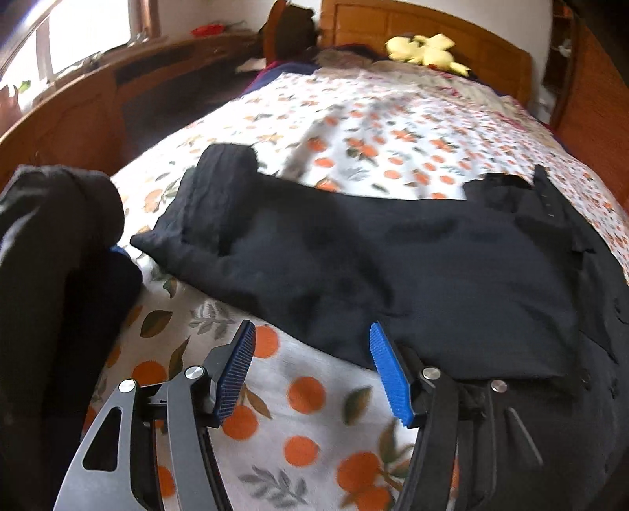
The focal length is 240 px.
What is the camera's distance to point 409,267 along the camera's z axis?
0.494 feet

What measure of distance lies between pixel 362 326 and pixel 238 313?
75 millimetres

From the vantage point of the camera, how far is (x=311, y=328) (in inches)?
5.36

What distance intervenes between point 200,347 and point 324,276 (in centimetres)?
8.8

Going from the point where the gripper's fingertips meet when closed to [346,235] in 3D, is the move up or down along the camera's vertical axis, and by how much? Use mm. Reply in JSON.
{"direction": "up", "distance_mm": 54}

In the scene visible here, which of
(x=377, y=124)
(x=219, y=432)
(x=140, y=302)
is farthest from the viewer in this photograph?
(x=377, y=124)

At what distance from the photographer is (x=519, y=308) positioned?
119 millimetres

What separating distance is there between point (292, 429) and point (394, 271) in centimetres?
11.3

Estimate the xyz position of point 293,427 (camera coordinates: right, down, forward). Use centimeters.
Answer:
(-1.1, 8.7, 10.8)

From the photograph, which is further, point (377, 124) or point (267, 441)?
point (377, 124)

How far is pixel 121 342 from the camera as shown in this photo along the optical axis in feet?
0.385

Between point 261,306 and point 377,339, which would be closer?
point 377,339

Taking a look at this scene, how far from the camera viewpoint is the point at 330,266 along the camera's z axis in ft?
0.489

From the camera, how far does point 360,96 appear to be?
0.461 metres

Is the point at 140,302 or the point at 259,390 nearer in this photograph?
the point at 259,390

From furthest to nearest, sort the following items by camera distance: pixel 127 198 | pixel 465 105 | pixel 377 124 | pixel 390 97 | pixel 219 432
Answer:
1. pixel 465 105
2. pixel 390 97
3. pixel 377 124
4. pixel 127 198
5. pixel 219 432

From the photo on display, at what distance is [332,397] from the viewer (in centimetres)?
11.9

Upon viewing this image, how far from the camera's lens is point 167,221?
0.173m

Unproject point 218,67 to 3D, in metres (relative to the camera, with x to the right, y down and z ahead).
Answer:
(-0.509, -1.057, 0.900)

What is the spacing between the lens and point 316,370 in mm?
127

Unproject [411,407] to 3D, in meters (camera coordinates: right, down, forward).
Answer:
(0.030, 0.044, 0.061)

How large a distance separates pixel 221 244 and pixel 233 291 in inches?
1.38

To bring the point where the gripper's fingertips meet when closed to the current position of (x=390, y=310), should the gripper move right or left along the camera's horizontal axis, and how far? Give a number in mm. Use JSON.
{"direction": "right", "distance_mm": 47}

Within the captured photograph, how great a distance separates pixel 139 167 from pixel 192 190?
0.752 ft

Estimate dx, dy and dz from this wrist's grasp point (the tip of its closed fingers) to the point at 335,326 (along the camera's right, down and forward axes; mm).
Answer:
(13, 1, 4)

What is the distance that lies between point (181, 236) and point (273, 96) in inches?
20.07

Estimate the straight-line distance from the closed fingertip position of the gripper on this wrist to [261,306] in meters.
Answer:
0.034
